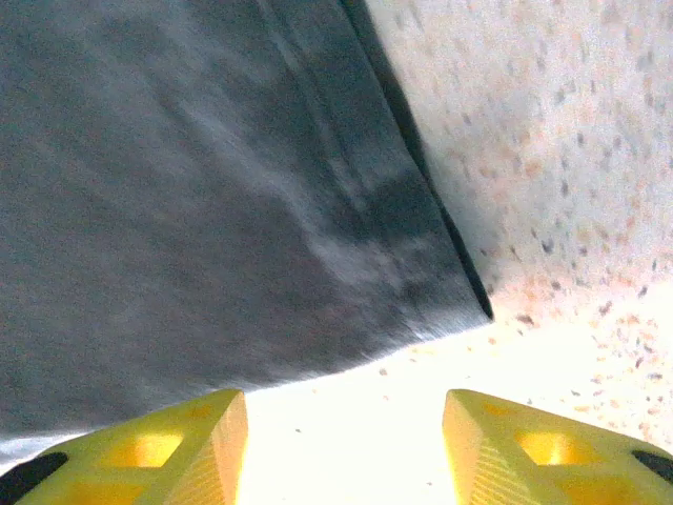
> What's the range from the camera to the surface at (183, 461)?
Options: 0.030 metres | 0.061 metres
0.061 metres
> checking depth order, the surface at (251, 479) or the surface at (537, 71) nearer the camera?
Options: the surface at (537, 71) | the surface at (251, 479)
the surface at (537, 71)
> What's the distance from my viewpoint to the surface at (255, 93)?
Options: 0.236 metres | 0.133 metres | 0.075 metres
0.133 metres
> For this image, is the camera closer to the surface at (217, 229) or not, when compared with the surface at (501, 97)?
Options: Yes | No
No
